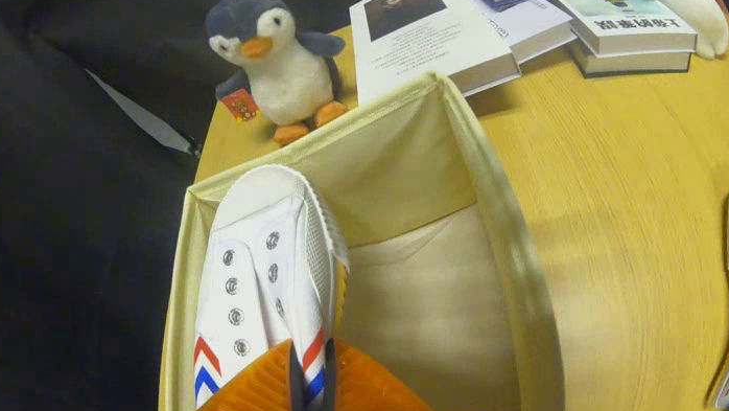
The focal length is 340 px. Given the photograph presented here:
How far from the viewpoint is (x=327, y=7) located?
588mm

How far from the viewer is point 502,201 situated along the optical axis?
5.33 inches

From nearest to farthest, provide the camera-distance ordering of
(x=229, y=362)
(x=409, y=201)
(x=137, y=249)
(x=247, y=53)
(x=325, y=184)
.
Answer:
1. (x=229, y=362)
2. (x=325, y=184)
3. (x=409, y=201)
4. (x=247, y=53)
5. (x=137, y=249)

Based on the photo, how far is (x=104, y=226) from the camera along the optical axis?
2.195ft

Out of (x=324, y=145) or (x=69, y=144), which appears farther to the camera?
(x=69, y=144)

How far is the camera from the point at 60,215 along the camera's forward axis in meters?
0.562

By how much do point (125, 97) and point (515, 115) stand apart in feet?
3.078

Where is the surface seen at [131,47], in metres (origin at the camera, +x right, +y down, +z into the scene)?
(-0.540, -0.446, 0.598)

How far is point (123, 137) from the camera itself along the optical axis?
2.414ft

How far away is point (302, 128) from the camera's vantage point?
44.7 cm

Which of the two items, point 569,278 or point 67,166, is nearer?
point 569,278

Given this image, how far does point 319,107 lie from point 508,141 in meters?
0.241

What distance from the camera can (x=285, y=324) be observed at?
5.10 inches

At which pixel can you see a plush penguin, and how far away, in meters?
(275, 65), 0.359 meters

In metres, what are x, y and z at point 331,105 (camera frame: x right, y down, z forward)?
(-0.040, -0.151, 0.432)

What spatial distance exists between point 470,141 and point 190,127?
0.943 metres

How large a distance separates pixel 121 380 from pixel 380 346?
75.7 centimetres

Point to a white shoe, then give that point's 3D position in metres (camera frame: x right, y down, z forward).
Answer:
(261,279), at (-0.045, 0.038, 0.144)

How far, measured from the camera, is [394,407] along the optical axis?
89 millimetres

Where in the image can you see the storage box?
(533, 311)

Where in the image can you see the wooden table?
[628, 164]
